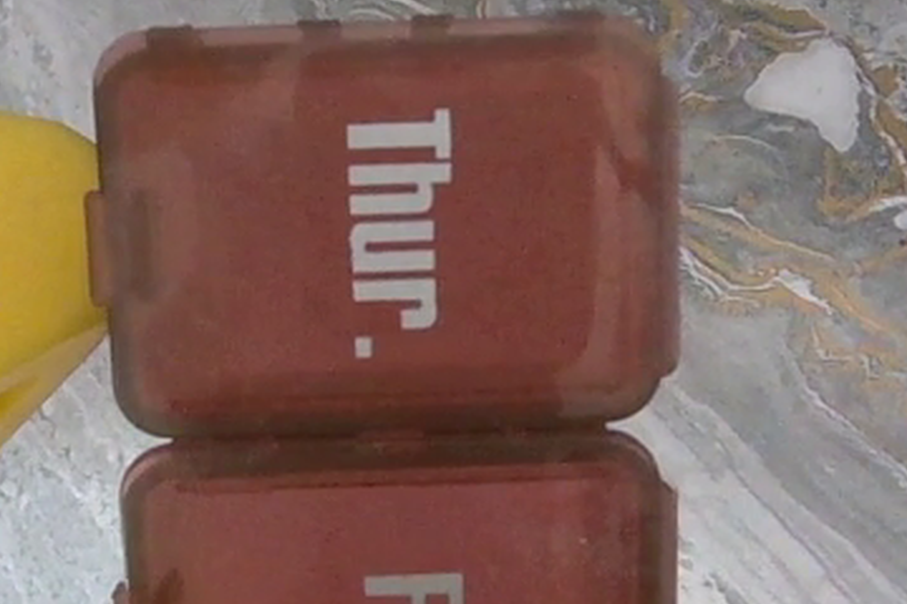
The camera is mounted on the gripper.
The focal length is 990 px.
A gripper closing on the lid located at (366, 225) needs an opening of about 27 millimeters.
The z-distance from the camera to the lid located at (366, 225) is 66 millimeters.
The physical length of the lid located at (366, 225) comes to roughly 40 millimeters.
